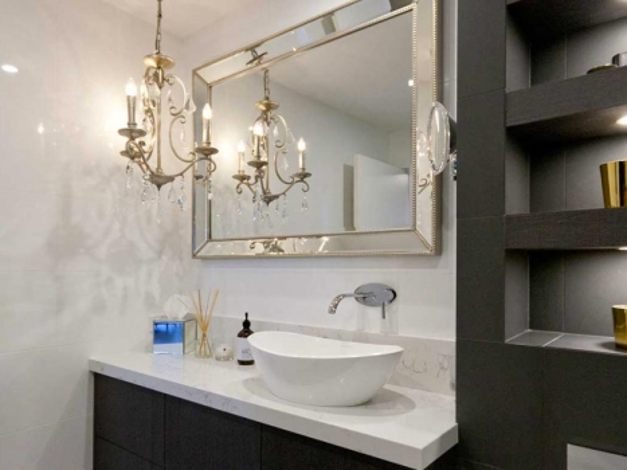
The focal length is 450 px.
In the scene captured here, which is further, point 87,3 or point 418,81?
point 87,3

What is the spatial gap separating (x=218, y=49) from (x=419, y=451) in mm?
2011

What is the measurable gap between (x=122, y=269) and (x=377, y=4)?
1582 mm

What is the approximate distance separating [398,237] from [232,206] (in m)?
0.89

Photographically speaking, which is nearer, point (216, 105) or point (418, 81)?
point (418, 81)

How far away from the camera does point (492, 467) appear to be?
1182 millimetres

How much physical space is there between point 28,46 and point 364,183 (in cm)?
148

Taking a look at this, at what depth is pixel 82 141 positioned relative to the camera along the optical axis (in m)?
1.98

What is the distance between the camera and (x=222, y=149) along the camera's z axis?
2181mm

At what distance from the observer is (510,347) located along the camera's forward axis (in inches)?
45.9

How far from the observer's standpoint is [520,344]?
116cm

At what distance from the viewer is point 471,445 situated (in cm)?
122

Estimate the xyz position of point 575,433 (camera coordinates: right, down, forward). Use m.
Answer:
(0.61, 0.46, 1.07)

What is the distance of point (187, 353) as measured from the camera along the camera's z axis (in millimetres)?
2088

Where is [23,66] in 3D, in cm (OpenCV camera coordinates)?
(-118, -68, 180)

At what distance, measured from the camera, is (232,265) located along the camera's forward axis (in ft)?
7.07

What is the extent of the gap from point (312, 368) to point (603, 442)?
699 mm

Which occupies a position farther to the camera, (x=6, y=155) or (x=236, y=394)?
(x=6, y=155)

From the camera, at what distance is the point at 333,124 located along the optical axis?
1.82 metres

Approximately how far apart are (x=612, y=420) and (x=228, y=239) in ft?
5.26

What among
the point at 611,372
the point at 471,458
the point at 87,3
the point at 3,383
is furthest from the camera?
the point at 87,3

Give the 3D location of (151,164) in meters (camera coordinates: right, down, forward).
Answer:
(-0.81, -0.35, 2.22)

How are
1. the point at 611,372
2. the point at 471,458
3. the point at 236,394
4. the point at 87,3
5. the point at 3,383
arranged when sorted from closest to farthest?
1. the point at 611,372
2. the point at 471,458
3. the point at 236,394
4. the point at 3,383
5. the point at 87,3
